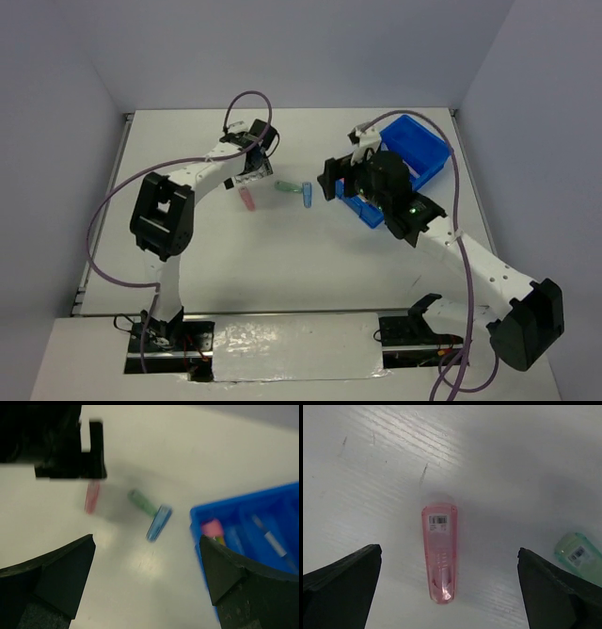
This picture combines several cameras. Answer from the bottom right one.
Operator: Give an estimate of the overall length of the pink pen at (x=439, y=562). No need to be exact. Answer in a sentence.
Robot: It's 0.08 m long.
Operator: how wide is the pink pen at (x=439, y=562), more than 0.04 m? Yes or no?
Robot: no
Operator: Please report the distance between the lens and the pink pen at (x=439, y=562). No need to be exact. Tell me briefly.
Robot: Depth: 0.21 m.
